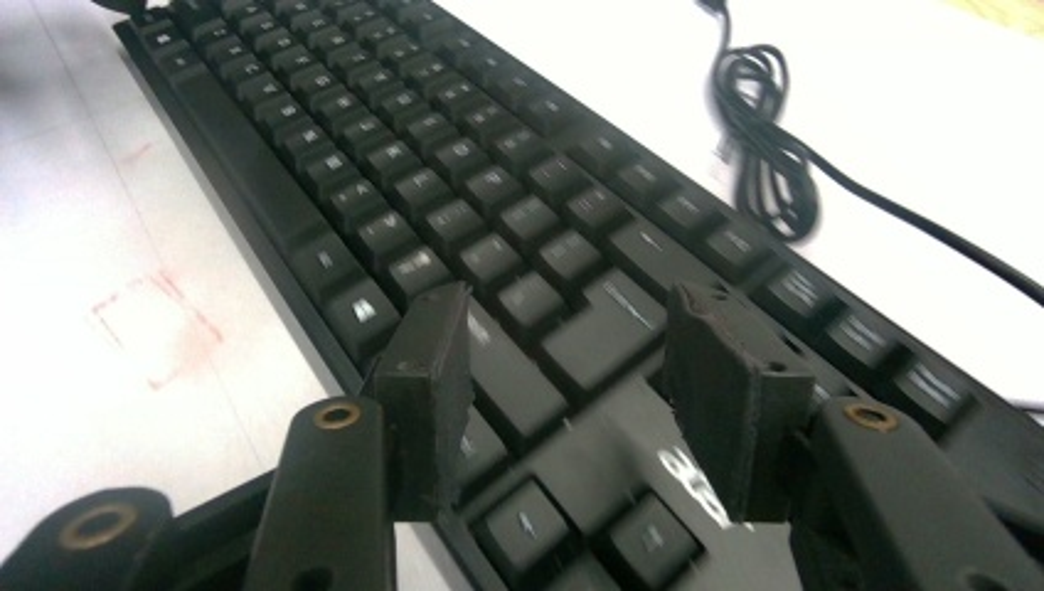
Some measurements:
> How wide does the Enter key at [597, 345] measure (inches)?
0.8in
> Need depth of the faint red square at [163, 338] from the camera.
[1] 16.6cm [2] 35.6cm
[1]
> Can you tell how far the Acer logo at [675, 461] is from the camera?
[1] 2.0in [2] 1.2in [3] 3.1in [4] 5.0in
[4]
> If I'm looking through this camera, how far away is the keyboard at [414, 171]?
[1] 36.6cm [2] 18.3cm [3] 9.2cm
[2]
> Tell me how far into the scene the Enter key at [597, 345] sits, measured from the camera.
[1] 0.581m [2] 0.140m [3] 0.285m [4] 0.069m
[2]
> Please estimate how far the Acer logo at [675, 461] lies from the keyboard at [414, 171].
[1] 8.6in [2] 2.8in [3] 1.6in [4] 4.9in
[4]
